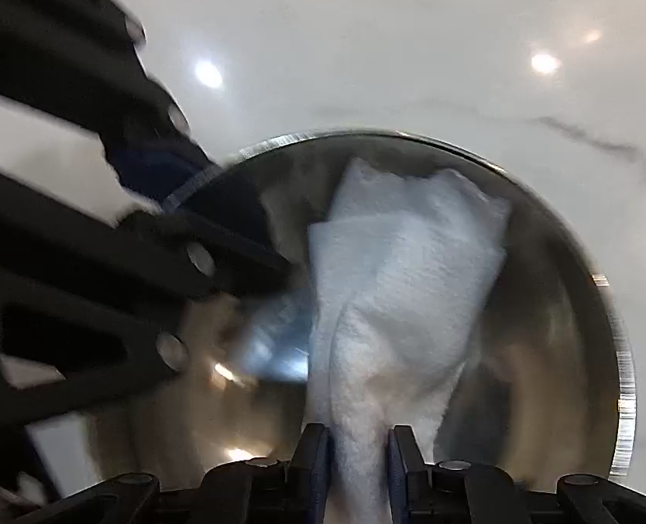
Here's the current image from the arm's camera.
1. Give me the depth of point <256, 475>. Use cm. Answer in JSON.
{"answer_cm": 9.4}
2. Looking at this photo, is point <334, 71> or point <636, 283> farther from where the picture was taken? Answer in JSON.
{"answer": "point <334, 71>"}
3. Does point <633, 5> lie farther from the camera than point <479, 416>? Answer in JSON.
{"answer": true}
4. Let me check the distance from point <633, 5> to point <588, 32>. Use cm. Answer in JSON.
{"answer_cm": 3.0}
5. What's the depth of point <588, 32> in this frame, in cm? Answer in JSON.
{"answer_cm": 19.2}
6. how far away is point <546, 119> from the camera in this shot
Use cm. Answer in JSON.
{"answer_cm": 18.5}
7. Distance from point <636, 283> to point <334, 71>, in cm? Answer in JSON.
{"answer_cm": 12.6}
